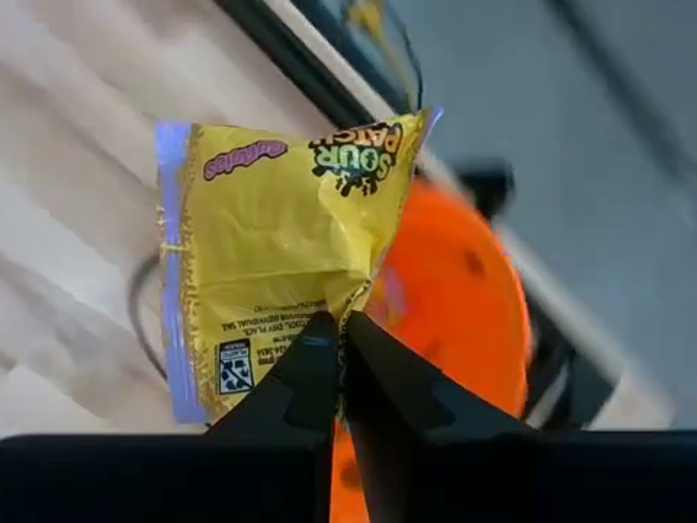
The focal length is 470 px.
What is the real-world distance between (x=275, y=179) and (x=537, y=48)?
5.480 ft

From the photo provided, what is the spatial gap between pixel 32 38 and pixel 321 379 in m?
0.34

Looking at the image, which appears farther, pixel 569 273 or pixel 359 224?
pixel 569 273

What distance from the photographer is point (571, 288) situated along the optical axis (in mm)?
1622

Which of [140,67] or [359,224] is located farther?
[140,67]

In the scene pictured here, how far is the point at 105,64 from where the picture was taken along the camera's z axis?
305mm

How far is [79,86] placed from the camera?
30.0 cm

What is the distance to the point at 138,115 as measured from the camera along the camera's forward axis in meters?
0.32

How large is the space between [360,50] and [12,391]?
357 millimetres

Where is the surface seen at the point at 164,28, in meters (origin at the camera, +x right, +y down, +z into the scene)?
(-0.129, -0.164, 0.319)

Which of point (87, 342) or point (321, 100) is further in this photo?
point (321, 100)

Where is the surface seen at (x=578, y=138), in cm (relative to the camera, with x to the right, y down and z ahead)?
(74.4, -39.9, 160.9)

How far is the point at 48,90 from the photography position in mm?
293

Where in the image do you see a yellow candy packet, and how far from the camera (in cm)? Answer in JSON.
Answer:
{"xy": [276, 247], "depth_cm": 11.3}

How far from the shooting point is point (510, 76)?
4.897 feet

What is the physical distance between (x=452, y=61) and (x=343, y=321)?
146.3cm

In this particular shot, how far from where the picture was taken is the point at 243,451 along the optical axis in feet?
0.11

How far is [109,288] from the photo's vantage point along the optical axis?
314 millimetres
